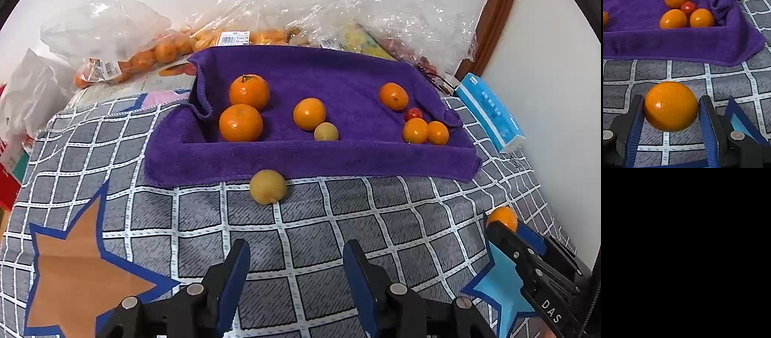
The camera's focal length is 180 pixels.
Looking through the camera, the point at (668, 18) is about 22 centimetres away.
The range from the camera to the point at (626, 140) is 8 centimetres.
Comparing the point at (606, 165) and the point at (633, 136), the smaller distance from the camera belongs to the point at (606, 165).
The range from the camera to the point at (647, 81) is 20 centimetres.
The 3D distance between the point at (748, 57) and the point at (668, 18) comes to 11 centimetres.
